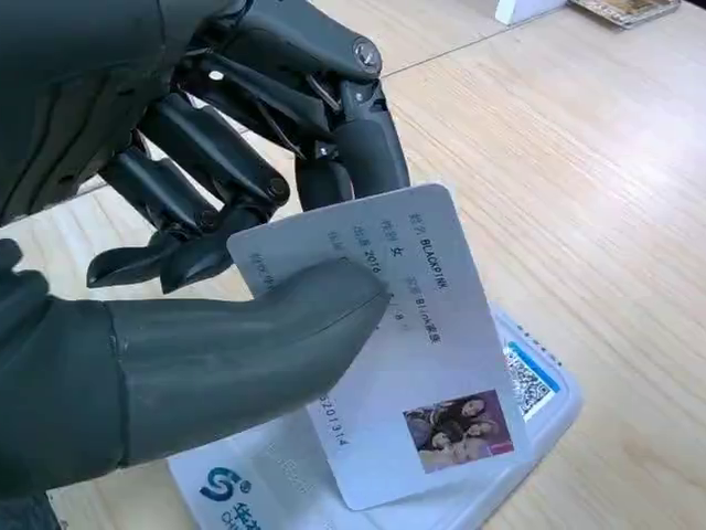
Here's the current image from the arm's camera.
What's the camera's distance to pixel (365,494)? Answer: 13.3 cm
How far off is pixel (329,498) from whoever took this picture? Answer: 13.7 cm
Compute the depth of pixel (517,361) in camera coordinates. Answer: 16.6 cm
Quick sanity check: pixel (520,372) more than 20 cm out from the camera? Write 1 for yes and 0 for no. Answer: 0
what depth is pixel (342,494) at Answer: 13.3 cm
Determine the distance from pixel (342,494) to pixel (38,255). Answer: 15.9 cm
